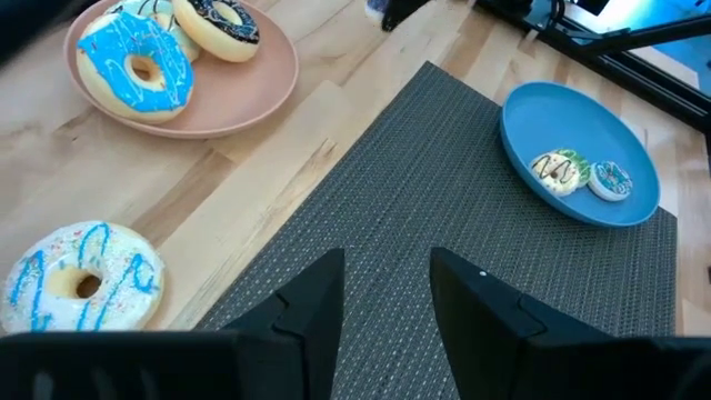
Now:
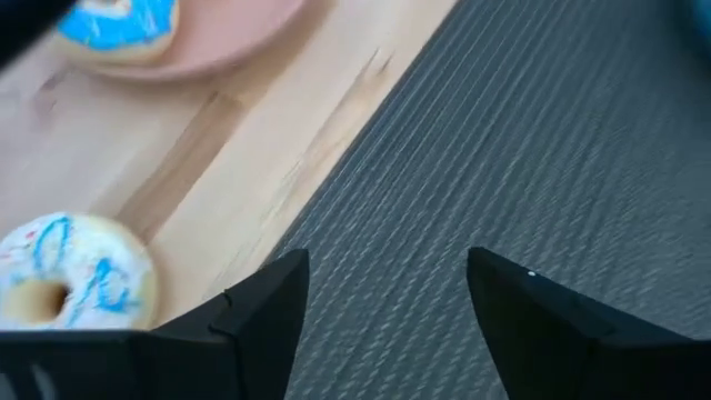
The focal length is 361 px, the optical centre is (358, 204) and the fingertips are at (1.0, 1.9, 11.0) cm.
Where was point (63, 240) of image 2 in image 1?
[106, 239]
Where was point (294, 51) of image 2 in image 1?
[269, 132]
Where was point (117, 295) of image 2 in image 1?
[146, 280]
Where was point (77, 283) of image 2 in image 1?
[115, 270]
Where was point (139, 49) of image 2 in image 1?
[163, 114]
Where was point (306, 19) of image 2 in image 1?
[278, 112]
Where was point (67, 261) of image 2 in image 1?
[107, 254]
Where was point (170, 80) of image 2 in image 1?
[177, 138]
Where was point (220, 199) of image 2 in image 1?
[212, 225]
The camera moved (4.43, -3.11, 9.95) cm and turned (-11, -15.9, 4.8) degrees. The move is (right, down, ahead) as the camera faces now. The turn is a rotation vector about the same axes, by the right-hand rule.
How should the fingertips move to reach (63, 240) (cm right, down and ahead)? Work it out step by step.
In image 1: (106, 239)
Lens distortion: small
With the camera's turn undone = (106, 239) rotated by (11, 15.9, -4.8) degrees = (235, 183)
Parallax in x = 235 - 63 = 172 px
Pixels from centre = 235 - 358 = -123 px
Depth = (focal length * move right - pixels from centre * move ahead) / parallax = (361 * 4.43 - (-123) * 9.95) / 172 = (1599.23 - (-1223.85)) / 172 = 2823.08 / 172 = 16.4 cm
Right of the camera ≈ -13.6 cm
Down from the camera ≈ 1.7 cm
Offset = (right, down, depth) - fingertips = (-13.6, 1.7, 16.4) - (1.0, 1.9, 11.0) = (-14.6, -0.2, 5.4) cm
Between the fingers? no
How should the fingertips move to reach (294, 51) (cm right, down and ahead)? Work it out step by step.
In image 1: (269, 132)
Lens distortion: small
With the camera's turn undone = (269, 132) rotated by (11, 15.9, -4.8) degrees = (360, 63)
Parallax in x = 360 - 294 = 66 px
Pixels from centre = 360 - 358 = 2 px
Depth = (focal length * move right - pixels from centre * move ahead) / parallax = (361 * 4.43 - 2 * 9.95) / 66 = (1599.23 - 19.9) / 66 = 1579.33 / 66 = 23.9 cm
Right of the camera = (x - centre x) * depth / focal length = (294 - 358) * 23.9 / 361 = -4.2 cm
Down from the camera = (y - centre y) * depth / focal length = (51 - 204) * 23.9 / 361 = -10.1 cm
Offset = (right, down, depth) - fingertips = (-4.2, -10.1, 23.9) - (1.0, 1.9, 11.0) = (-5.2, -12.0, 12.9) cm
Between the fingers? no
